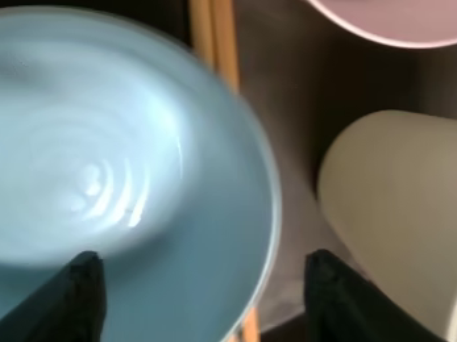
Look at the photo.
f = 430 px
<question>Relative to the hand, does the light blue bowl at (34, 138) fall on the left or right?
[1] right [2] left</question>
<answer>[2] left</answer>
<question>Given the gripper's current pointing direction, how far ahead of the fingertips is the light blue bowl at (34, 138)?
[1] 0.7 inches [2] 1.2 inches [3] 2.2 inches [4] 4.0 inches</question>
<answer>[3] 2.2 inches</answer>
